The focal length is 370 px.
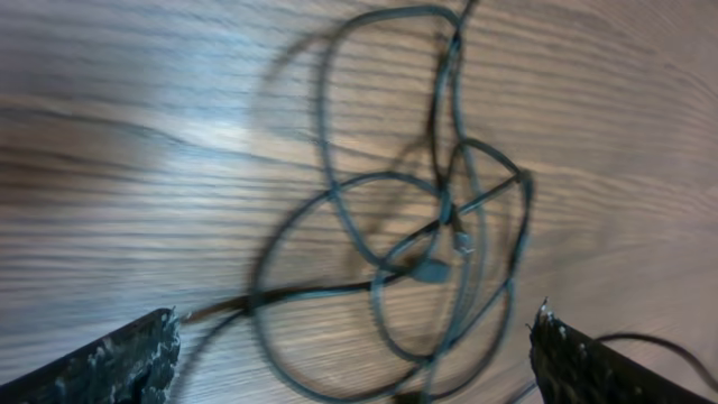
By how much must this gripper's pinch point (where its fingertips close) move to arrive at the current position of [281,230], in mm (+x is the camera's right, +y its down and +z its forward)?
(-36, -21, 77)

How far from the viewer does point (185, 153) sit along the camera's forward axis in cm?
14.4

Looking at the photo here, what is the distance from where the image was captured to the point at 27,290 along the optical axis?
0.411 feet

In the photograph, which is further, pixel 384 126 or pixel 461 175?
pixel 461 175

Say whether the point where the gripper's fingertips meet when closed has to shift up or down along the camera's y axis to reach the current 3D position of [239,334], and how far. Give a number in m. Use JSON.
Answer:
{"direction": "down", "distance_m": 0.028}

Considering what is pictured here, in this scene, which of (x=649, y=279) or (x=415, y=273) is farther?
(x=649, y=279)

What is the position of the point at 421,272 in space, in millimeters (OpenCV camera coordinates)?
(38, 43, 226)

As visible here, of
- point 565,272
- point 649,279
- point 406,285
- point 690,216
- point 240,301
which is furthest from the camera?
point 690,216

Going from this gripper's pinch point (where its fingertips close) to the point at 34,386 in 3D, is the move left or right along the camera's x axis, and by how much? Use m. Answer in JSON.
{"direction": "left", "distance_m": 0.050}

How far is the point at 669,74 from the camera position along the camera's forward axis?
0.366 meters

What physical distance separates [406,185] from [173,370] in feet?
0.481

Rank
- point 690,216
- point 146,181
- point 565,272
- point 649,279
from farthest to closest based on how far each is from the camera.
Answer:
1. point 690,216
2. point 649,279
3. point 565,272
4. point 146,181

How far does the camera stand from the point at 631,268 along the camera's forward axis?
399 millimetres

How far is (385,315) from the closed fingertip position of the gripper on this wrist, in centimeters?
12.6

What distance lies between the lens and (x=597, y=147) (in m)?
0.315

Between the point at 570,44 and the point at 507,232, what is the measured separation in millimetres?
149

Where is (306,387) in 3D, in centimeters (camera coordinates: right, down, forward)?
(-2.9, 9.9, 19.4)

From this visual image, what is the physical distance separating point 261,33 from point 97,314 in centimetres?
12.9

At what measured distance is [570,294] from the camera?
0.334m

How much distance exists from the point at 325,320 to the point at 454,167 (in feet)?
0.389

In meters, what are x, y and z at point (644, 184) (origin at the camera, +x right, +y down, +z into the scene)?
(0.299, -0.019, 0.379)

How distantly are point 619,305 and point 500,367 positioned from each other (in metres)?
0.205

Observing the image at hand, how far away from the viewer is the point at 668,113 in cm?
38.3

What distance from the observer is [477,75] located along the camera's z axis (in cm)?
22.3

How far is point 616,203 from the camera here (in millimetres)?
352

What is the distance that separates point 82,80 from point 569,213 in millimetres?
334

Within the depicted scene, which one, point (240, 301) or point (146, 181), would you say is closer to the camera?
point (146, 181)
